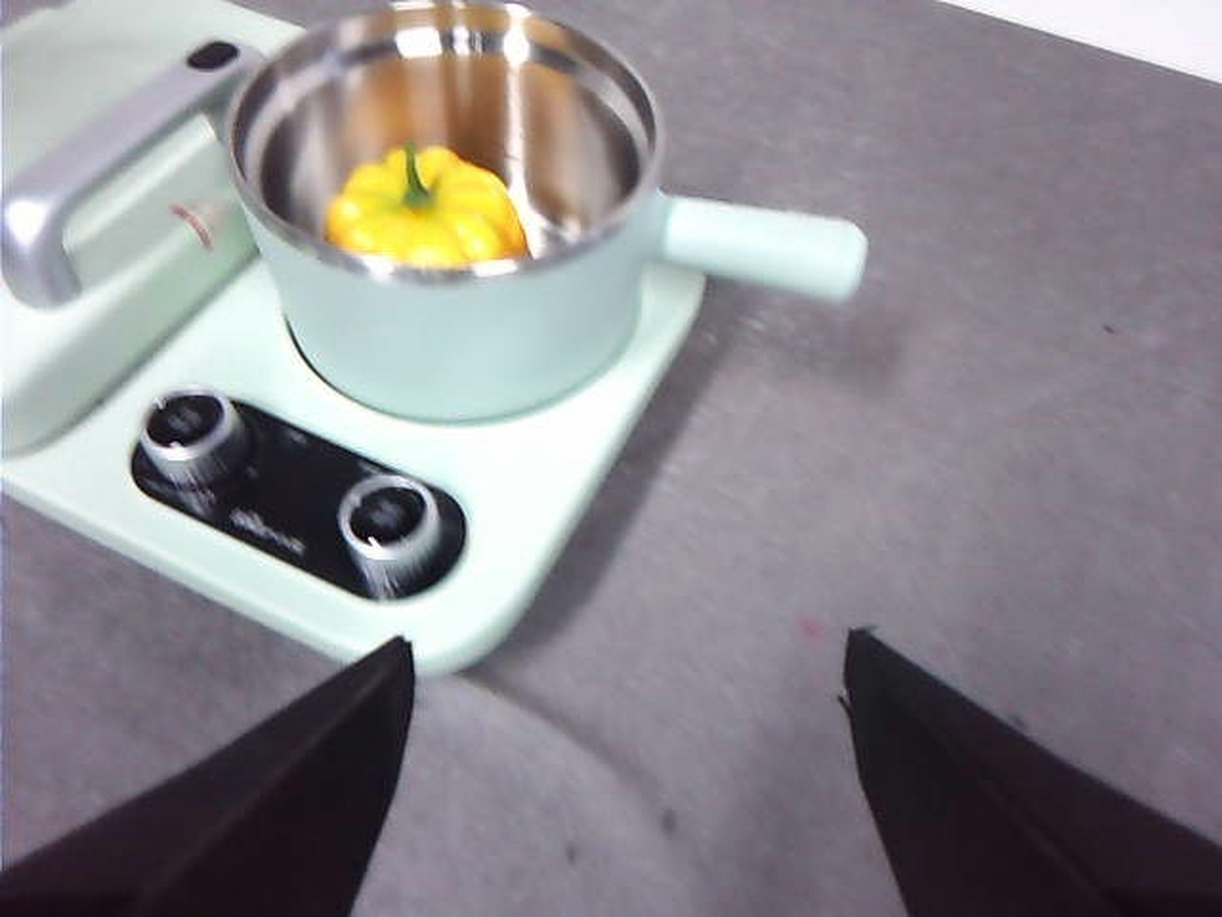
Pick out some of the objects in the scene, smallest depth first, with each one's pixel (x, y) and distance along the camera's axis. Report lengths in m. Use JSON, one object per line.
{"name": "mint green toy stove", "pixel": [161, 405], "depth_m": 0.314}
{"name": "mint green pot", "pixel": [575, 136], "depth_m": 0.348}

